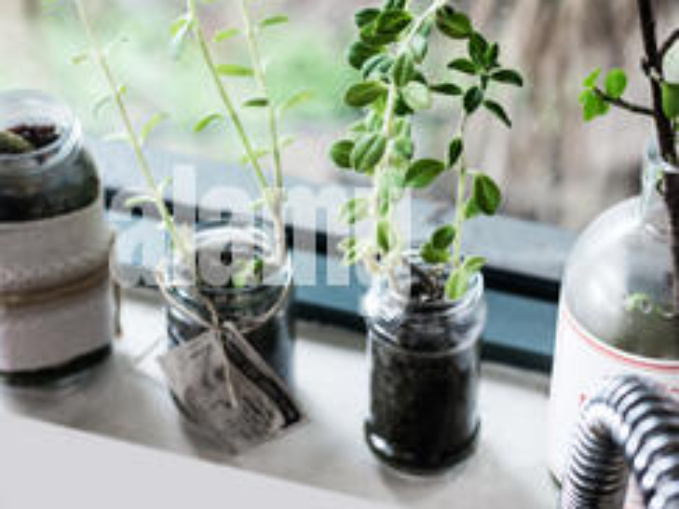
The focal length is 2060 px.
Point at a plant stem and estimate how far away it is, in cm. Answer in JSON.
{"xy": [191, 1], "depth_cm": 81.4}
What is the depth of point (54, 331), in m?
0.90
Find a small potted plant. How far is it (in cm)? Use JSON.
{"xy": [230, 253], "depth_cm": 88.4}
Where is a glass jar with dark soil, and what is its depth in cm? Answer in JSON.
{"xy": [23, 227], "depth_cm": 86.3}
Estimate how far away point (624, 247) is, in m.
0.80
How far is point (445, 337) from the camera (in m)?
0.84
